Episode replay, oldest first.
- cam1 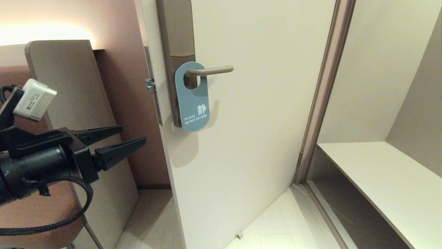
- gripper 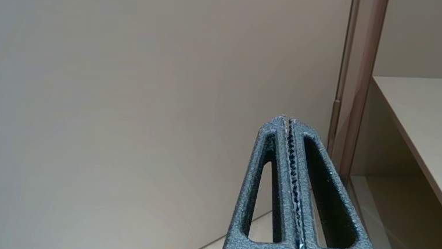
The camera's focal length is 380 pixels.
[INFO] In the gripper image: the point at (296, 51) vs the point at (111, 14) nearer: The point at (111, 14)
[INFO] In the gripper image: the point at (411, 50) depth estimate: 88.0 centimetres
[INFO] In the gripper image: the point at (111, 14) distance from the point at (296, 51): 43.3 centimetres
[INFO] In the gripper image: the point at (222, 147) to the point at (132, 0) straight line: 41.2 centimetres
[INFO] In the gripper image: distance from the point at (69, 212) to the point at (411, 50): 85.0 centimetres
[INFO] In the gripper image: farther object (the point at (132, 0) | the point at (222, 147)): The point at (222, 147)
